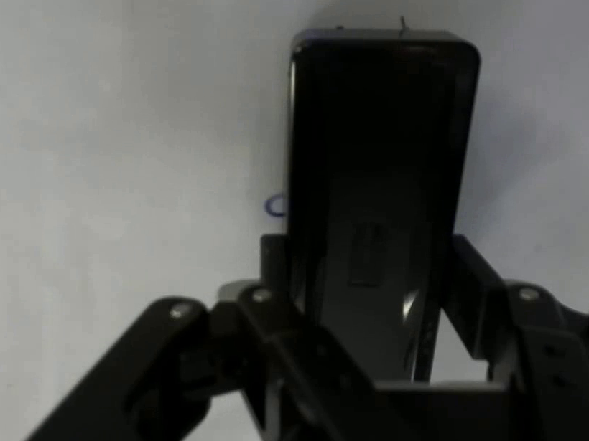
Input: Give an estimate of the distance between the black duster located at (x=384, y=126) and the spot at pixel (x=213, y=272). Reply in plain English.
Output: Going straight from the black duster located at (x=384, y=126) to the spot at pixel (x=213, y=272) covers 8.0 cm.
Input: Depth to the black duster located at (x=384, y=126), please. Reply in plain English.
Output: Along the camera's viewing axis, the black duster located at (x=384, y=126) is 13.8 cm out.
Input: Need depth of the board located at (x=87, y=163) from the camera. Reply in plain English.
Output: From where the picture was taken, the board located at (x=87, y=163) is about 15.6 cm away.
